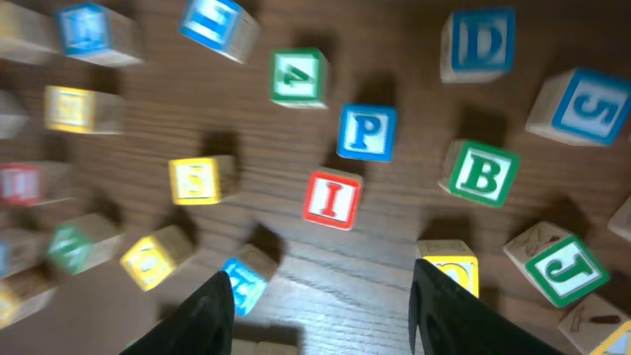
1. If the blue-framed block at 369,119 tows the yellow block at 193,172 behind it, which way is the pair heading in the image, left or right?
right
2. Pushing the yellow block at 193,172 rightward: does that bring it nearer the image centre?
yes
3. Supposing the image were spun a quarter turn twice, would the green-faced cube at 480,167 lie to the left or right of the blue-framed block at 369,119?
left
